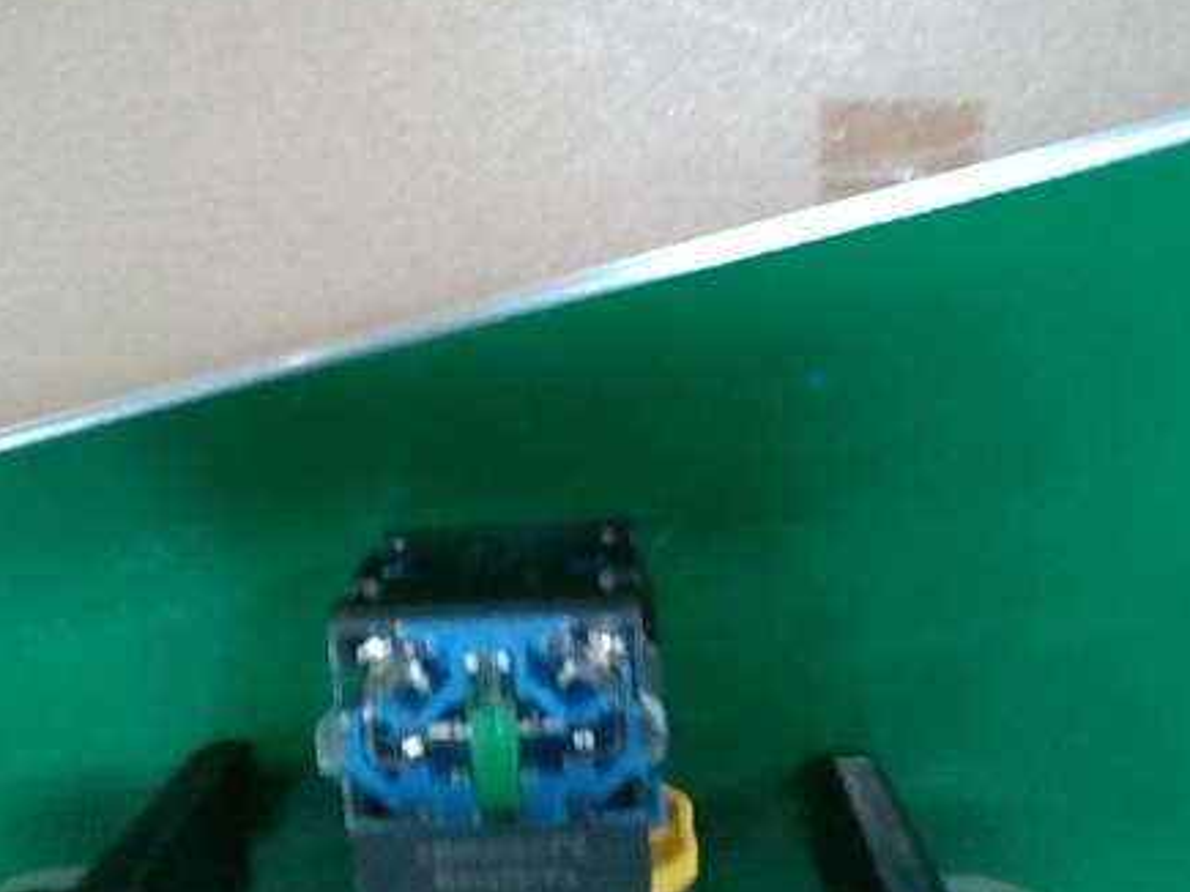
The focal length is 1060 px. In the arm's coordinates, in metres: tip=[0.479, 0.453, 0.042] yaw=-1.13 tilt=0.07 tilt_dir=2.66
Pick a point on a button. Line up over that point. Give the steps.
Button: pixel (491, 770)
Spot straight below the gripper: (544, 789)
Error right in the image ≈ 0.000 m
Error up in the image ≈ 0.028 m
Image right, in the arm's axes = (cos(yaw), sin(yaw)) = (cos(-1.13), sin(-1.13)) = (0.427, -0.904)
Image up, in the arm's axes = (-sin(yaw), cos(yaw)) = (0.904, 0.427)
Move = error right × image right + error up × image up = 0.000 × (0.427, -0.904) + 0.028 × (0.904, 0.427) = (0.025, 0.012) m
Target = tip + move = (0.479, 0.453) + (0.025, 0.012) = (0.504, 0.465) m
Length of the move = √(0.025² + 0.012²) = 0.028 m
Lined up already (within 0.02 m)? 0.028 ≥ 0.02, so no
